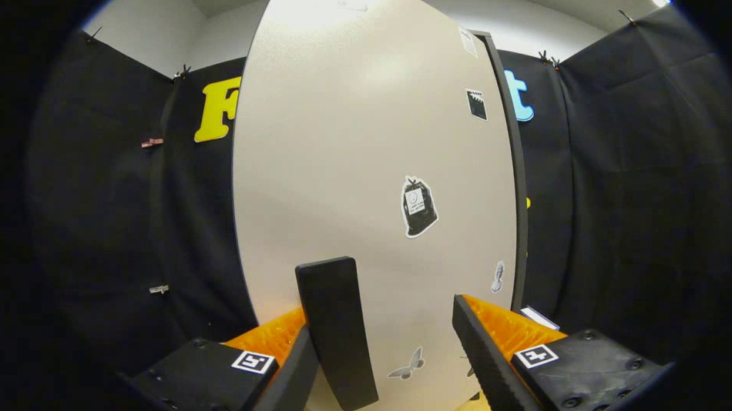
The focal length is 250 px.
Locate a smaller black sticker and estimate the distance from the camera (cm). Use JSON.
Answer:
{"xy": [476, 104], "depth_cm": 26.7}

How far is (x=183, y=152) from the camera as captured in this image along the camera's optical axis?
840mm

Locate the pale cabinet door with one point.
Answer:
(356, 161)

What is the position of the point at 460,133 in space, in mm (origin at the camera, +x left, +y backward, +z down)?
(-97, -239, -86)

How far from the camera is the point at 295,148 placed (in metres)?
0.139

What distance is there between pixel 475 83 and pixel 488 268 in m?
0.274

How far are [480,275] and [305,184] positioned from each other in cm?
22.6

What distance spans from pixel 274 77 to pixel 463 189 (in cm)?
20.2

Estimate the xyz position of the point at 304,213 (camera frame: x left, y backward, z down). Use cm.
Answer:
(3.5, -14.2, 0.5)

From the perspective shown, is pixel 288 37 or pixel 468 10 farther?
pixel 468 10

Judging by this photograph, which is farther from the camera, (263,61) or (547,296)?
(547,296)

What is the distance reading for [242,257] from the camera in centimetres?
11.9

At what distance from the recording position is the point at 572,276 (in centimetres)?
79.9

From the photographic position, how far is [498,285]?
0.289 metres

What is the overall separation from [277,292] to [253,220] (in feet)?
0.158

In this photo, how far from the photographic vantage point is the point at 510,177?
0.310 metres

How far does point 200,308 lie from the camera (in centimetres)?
81.7

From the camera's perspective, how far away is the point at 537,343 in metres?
0.074

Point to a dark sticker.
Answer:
(419, 206)

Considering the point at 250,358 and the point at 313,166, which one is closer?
the point at 250,358
